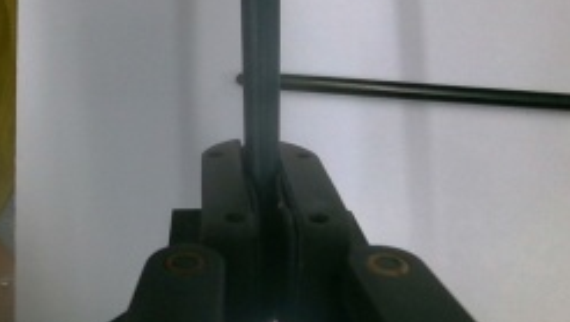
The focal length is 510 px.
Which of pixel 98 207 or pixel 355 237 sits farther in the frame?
pixel 98 207

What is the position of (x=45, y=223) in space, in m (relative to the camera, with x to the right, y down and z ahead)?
(-0.087, 0.023, 0.172)

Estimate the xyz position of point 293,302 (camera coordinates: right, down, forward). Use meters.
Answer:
(0.001, 0.022, 0.080)

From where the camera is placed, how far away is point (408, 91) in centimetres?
17.8

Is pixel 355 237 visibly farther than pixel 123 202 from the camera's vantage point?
No

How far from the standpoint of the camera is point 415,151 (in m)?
0.180

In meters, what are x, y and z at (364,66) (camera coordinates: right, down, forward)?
(0.027, -0.033, 0.178)

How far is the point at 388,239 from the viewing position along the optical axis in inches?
7.11

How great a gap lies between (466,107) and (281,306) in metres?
0.120

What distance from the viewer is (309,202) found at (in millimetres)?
84

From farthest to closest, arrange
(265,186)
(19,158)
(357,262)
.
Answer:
1. (19,158)
2. (265,186)
3. (357,262)

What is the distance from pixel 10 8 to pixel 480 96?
21.3cm

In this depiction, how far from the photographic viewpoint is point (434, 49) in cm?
17.9

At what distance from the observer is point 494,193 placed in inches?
7.17

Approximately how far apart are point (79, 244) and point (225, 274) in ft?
0.383

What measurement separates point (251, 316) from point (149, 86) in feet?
0.378

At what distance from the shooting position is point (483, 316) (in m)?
0.183

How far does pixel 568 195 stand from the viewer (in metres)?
0.184

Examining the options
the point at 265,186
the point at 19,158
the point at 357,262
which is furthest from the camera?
the point at 19,158

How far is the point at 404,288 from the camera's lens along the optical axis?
68 millimetres

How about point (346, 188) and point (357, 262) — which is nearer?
point (357, 262)

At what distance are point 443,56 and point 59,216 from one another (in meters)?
0.146

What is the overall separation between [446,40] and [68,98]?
0.133 m
